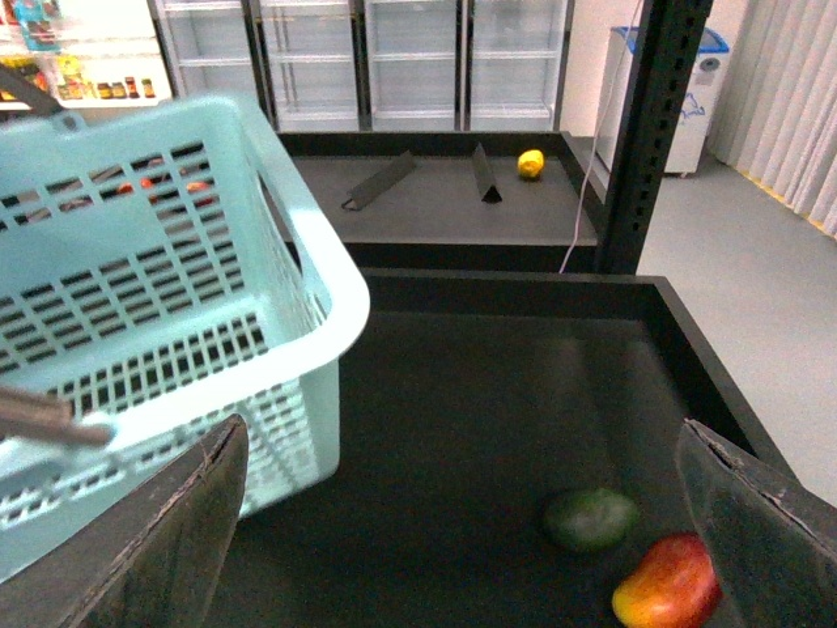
Query: Give the along-axis distance from the fingertip plane to the basket at <302, 250>.
(A) 18 cm
(B) 11 cm
Result: (A)
Query: Does the basket at <302, 250> appear on the right-hand side relative to the gripper?
(A) Yes
(B) No
Result: (B)
